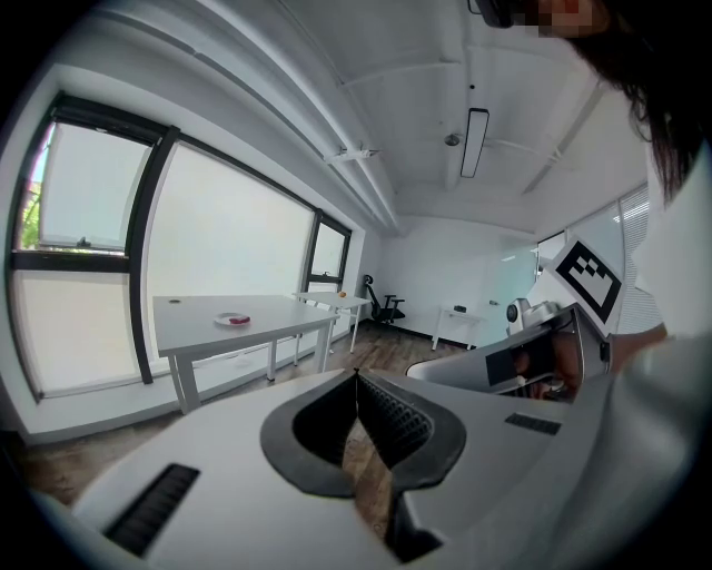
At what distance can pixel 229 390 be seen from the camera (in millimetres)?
947

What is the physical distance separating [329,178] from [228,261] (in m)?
1.152

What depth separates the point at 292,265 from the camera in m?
1.660

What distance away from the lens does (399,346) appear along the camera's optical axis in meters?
2.395

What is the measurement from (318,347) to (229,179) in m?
1.288

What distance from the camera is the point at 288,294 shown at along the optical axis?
1703mm

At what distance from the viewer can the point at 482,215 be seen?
2252 millimetres

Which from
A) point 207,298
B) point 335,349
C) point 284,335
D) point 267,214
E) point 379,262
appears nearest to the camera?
point 284,335

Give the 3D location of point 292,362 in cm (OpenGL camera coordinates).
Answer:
(-64.4, -78.4, -154.9)

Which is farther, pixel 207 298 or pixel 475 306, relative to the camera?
pixel 475 306

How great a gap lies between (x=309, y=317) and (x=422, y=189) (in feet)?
10.010

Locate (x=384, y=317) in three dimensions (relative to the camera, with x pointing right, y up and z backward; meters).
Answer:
(0.482, -0.561, -2.793)

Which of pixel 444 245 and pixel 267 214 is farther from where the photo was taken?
pixel 444 245

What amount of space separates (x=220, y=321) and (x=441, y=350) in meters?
2.822

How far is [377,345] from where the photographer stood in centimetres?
233.1

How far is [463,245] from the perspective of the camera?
8.096ft

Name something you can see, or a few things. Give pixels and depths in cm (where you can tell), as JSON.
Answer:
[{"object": "white plate", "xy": [230, 320], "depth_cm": 54.1}, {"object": "white table", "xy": [285, 313], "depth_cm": 80.7}, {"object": "chair", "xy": [388, 306]}]

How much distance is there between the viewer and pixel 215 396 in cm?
83.3
